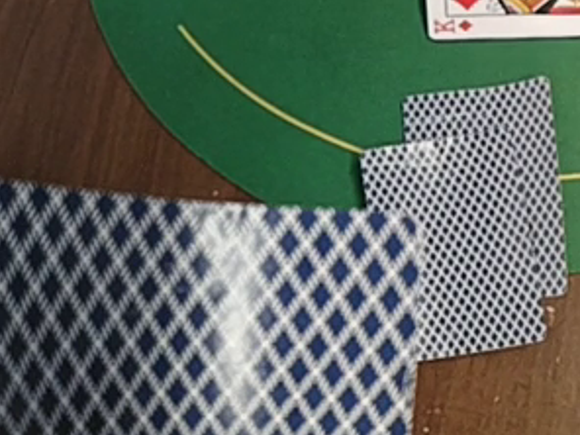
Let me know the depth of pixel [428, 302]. About 25.1cm
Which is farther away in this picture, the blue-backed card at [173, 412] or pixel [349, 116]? Pixel [349, 116]
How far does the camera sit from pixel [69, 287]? About 6.5cm
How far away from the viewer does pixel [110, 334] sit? About 6.6cm
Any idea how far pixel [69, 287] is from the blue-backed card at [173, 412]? About 1.8cm
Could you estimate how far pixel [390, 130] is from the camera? About 27.0cm
